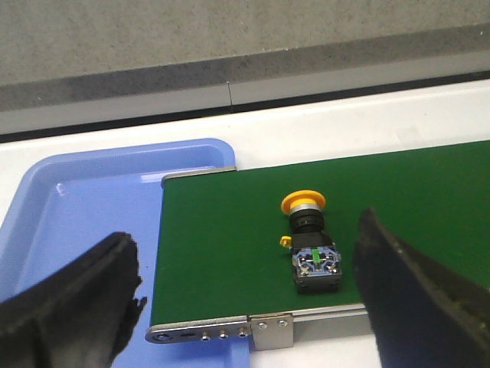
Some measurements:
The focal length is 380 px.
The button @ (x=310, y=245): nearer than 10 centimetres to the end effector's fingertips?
no
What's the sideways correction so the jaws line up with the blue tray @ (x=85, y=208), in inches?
7.5 inches left
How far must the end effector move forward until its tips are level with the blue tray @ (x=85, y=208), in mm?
323 millimetres
